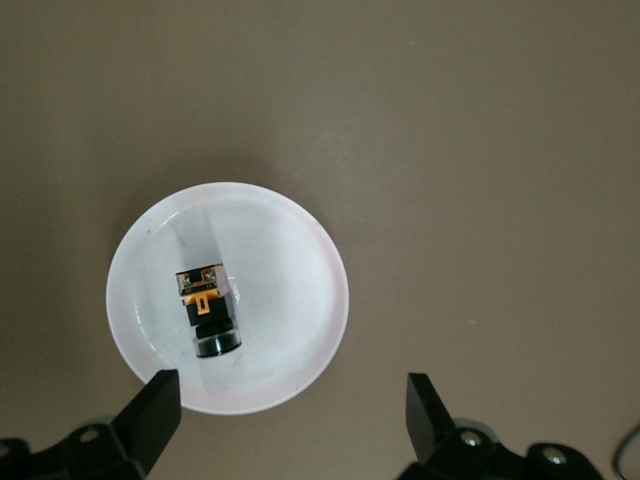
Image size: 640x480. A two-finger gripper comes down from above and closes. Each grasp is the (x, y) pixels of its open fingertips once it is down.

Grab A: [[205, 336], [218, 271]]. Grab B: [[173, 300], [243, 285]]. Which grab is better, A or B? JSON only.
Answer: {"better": "B", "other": "too_narrow"}

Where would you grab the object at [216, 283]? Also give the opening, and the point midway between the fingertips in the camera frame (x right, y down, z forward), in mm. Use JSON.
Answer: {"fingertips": [[178, 312], [245, 296]], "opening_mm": 53, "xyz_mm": [-86, 49, 303]}

